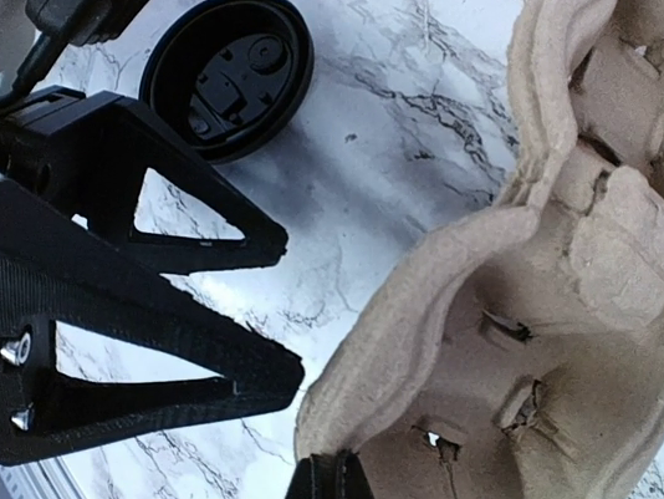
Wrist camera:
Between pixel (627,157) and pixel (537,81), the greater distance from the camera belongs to pixel (627,157).
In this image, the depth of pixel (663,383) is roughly 9.7 cm.
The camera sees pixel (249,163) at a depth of 19.3 cm.
